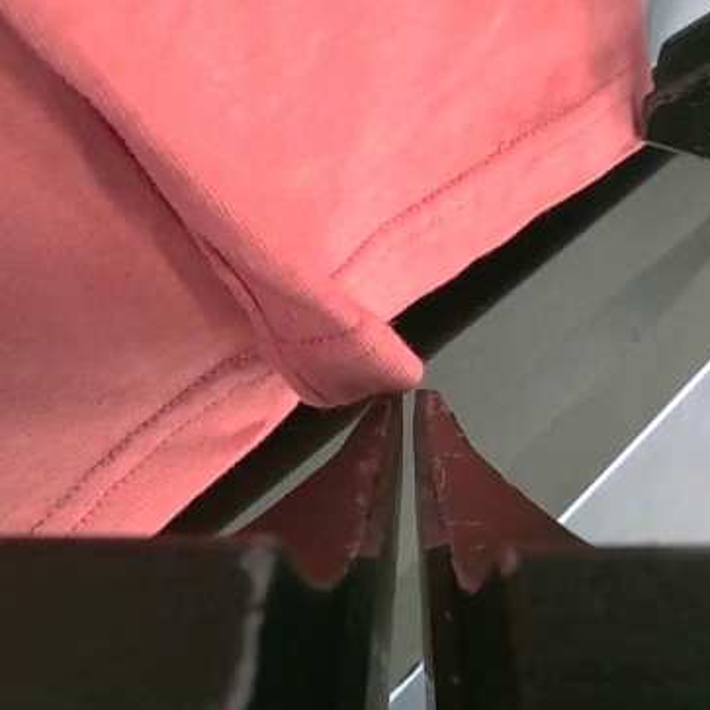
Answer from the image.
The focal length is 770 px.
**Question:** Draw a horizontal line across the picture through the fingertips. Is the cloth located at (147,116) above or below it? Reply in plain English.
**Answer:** The cloth located at (147,116) appears above the fingertips in the picture.

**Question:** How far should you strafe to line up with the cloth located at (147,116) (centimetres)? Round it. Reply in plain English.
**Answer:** For the fingers to line up with the cloth located at (147,116), the hand should shift 4 cm left.

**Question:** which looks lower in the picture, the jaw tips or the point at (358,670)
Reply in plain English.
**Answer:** The point at (358,670) is lower in the picture.

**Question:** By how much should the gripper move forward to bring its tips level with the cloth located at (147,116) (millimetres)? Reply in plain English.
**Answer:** Only counting the approach direction, the cloth located at (147,116) is forward of the fingertip plane by 9 mm.

